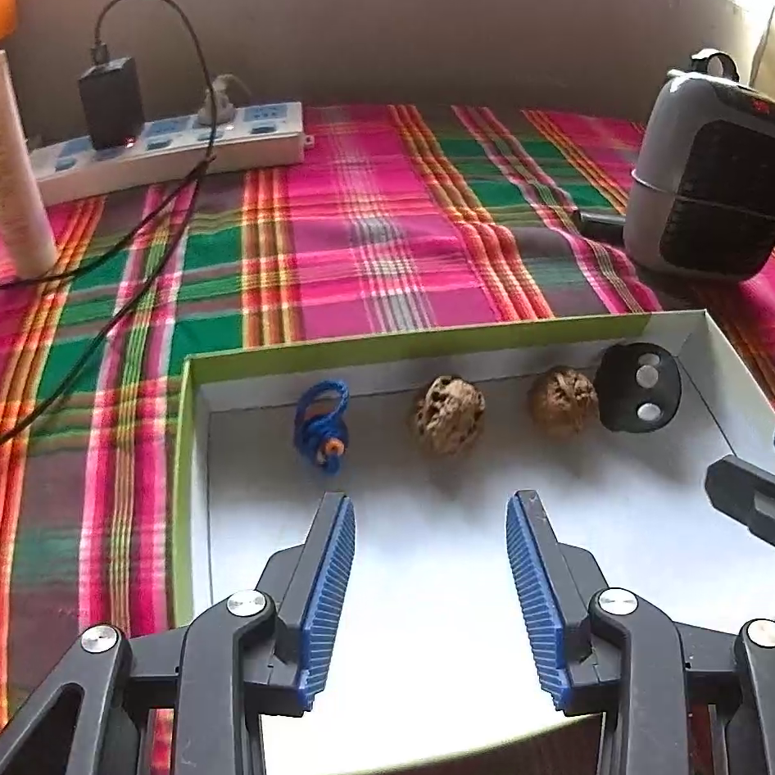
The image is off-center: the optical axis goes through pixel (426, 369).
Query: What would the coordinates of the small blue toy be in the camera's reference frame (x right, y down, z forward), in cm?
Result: [-3.8, 1.7, 17.7]
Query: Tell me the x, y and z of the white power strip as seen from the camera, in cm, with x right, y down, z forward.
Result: [-18.9, -16.3, 30.6]
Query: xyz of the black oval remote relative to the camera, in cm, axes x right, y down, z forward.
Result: [9.2, 0.5, 20.8]
